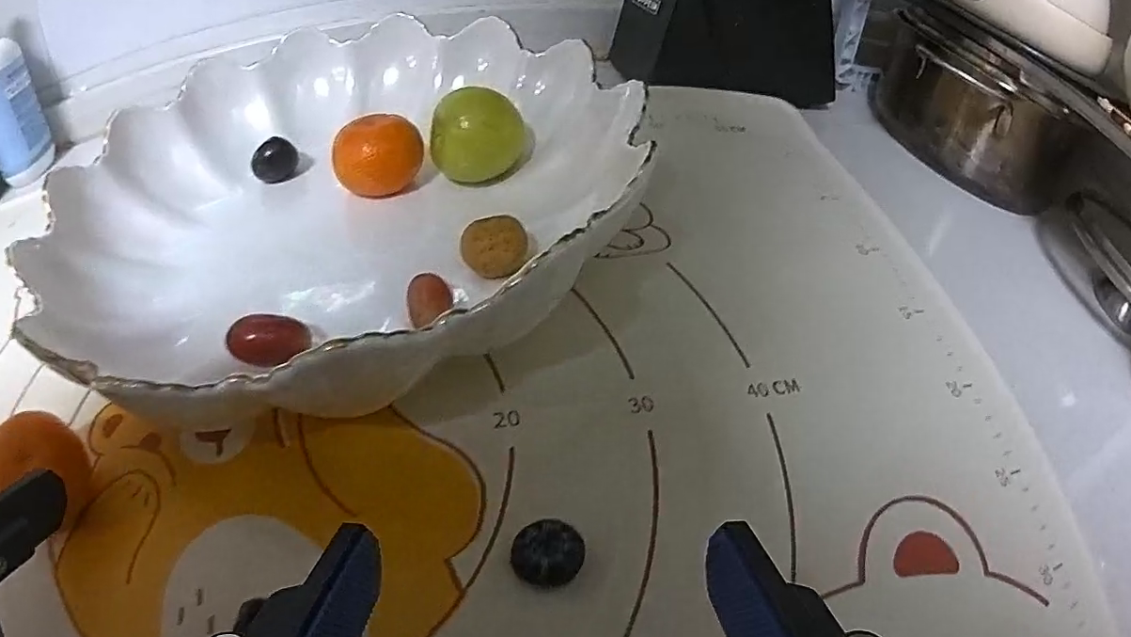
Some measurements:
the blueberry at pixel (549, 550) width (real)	22 mm
